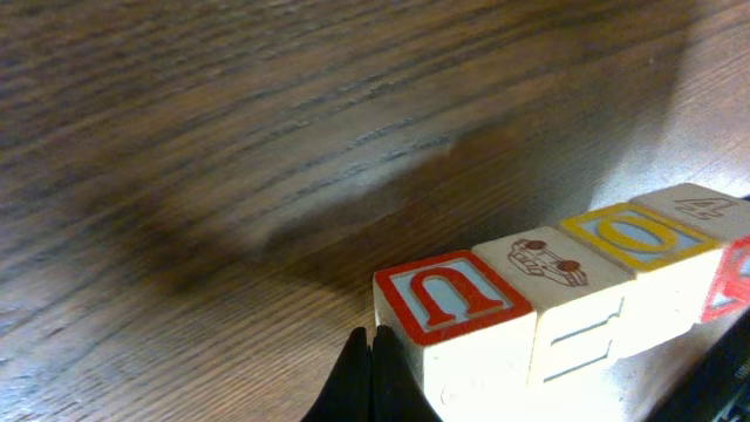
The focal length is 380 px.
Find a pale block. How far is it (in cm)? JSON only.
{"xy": [574, 286], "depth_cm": 8.9}
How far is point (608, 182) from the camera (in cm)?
14.9
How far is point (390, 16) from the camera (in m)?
0.080
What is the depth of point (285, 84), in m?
0.074
